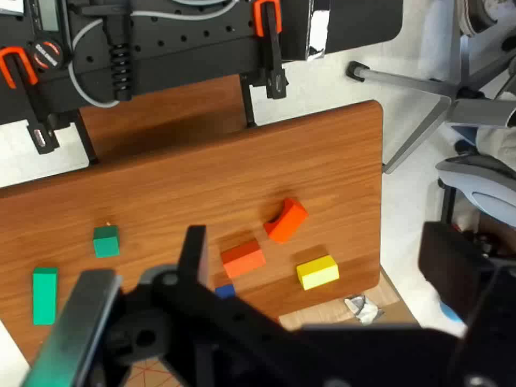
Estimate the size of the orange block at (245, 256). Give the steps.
Physical size: about 6.1 cm
Endpoints: (223, 266), (261, 251)
Apparent size = sqrt((261 - 223)^2 + (266 - 251)^2) = 41 px
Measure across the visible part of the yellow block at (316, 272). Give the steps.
Physical size: about 6.5 cm
Endpoints: (298, 279), (336, 265)
Apparent size = sqrt((336 - 298)^2 + (279 - 265)^2) = 40 px
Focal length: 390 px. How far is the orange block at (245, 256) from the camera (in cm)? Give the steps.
Distance = focal length * physical size / apparent size = 390 * 6.1 / 41 = 58.0 cm
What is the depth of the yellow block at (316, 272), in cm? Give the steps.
Distance = focal length * physical size / apparent size = 390 * 6.5 / 40 = 63.4 cm
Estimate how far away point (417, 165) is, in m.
1.580
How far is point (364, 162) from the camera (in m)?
0.588
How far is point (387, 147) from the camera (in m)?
1.510
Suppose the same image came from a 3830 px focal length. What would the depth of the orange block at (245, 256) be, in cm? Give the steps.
Distance = focal length * physical size / apparent size = 3830 * 6.1 / 41 = 569.8 cm
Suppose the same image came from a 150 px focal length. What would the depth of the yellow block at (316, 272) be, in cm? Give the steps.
Distance = focal length * physical size / apparent size = 150 * 6.5 / 40 = 24.4 cm
